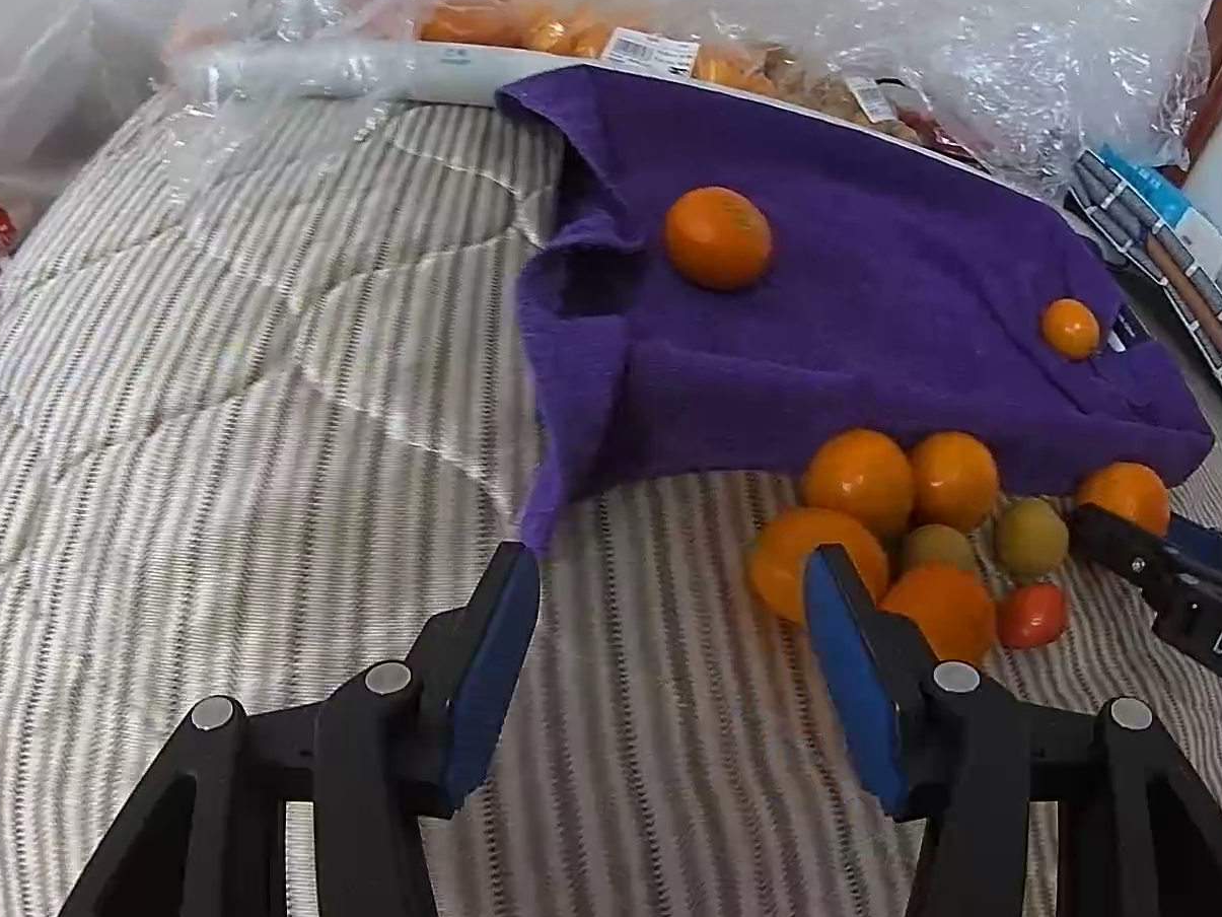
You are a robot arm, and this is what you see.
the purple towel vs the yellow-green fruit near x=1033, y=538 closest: the yellow-green fruit
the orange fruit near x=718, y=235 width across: 4 centimetres
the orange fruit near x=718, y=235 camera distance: 22 centimetres
